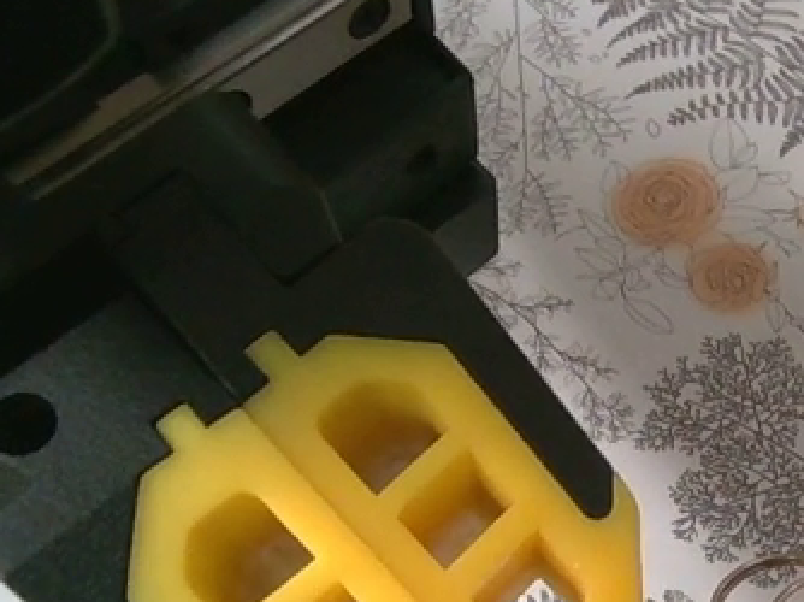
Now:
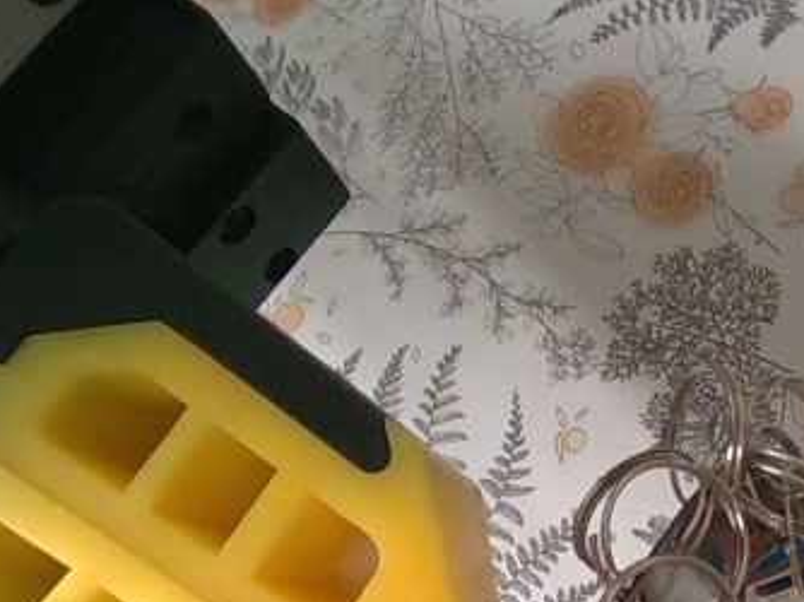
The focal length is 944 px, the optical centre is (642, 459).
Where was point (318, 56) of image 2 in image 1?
hidden
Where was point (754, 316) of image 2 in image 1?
[794, 413]
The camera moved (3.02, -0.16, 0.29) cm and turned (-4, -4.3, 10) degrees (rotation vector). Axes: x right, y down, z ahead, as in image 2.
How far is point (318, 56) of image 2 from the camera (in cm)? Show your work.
Match in image 1: hidden, so can't triangulate
Estimated depth ≈ 38.0 cm
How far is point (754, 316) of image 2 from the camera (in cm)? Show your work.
Match in image 1: (794, 413)
Lens distortion: small
With the camera's turn undone = (794, 413) rotated by (4, 4.3, -10) degrees = (852, 313)
Parallax in x = 852 - 754 = 98 px
Pixels from centre = 852 - 642 = 210 px
Depth = (focal length * move right - pixels from centre * move ahead) / parallax = (944 * 3.02 - 210 * 0.29) / 98 = (2850.88 - 60.9) / 98 = 2789.98 / 98 = 28.5 cm
